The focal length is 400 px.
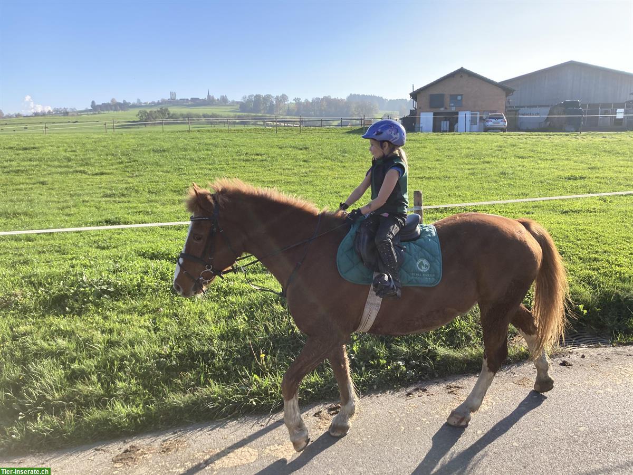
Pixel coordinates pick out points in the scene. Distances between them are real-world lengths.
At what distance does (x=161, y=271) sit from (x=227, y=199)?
3.68 metres

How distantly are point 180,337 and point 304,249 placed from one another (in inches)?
88.8

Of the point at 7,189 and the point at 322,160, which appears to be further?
the point at 322,160

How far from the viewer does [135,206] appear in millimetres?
12719

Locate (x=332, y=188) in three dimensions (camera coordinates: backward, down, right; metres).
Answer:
(-13.81, -1.69, 0.54)

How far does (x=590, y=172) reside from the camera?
15680 mm

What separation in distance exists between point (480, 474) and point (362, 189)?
2.48 meters

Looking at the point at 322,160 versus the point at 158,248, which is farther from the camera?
the point at 322,160

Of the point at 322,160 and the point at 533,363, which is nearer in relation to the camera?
the point at 533,363

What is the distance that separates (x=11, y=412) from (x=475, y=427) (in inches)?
170

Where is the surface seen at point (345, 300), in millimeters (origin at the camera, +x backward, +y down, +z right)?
(-3355, 524, 241)

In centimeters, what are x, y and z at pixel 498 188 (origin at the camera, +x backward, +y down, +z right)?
(-1380, -170, 627)

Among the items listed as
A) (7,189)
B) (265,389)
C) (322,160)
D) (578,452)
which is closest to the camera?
(578,452)

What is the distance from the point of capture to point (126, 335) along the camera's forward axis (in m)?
4.74

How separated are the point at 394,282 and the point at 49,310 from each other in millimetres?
4871

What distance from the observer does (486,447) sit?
10.7 feet

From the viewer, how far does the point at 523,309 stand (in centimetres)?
412

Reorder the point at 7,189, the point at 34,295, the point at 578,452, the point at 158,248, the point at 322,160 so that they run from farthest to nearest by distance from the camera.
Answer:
the point at 322,160 > the point at 7,189 > the point at 158,248 > the point at 34,295 > the point at 578,452

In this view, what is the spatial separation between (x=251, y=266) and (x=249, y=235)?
12.3ft

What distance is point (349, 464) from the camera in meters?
3.13

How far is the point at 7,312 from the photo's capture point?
17.6 ft

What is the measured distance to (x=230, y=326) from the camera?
4906 millimetres

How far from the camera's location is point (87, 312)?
5.45 m
